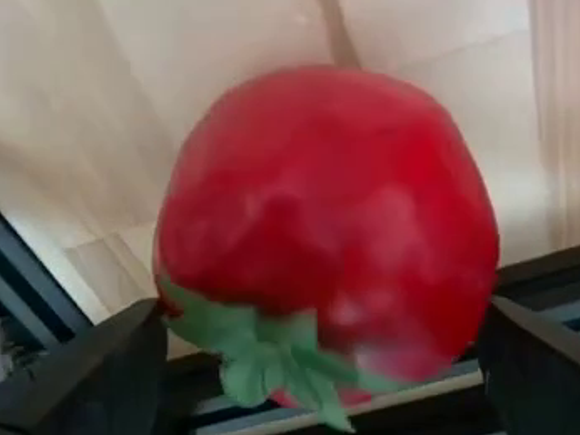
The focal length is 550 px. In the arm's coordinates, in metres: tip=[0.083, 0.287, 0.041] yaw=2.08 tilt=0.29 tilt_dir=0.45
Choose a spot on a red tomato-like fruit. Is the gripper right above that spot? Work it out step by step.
Red tomato-like fruit: at (325, 253)
Where the gripper would land: (325, 324)
Error right in the image ≈ -0.002 m
Error up in the image ≈ 0.023 m
Image right, in the arm's axes = (cos(yaw), sin(yaw)) = (cos(2.08), sin(2.08)) = (-0.487, 0.873)
Image up, in the arm's axes = (-sin(yaw), cos(yaw)) = (-0.873, -0.487)
Move = error right · image right + error up · image up = -0.002 · (-0.487, 0.873) + 0.023 · (-0.873, -0.487) = (-0.019, -0.013) m
Goal = tip + move = (0.083, 0.287) + (-0.019, -0.013) = (0.064, 0.274) m
Distance to move = √((-0.019)² + (-0.013)²) = 0.023 m
Lined up (within 0.02 m)? 0.023 ≥ 0.02, so no
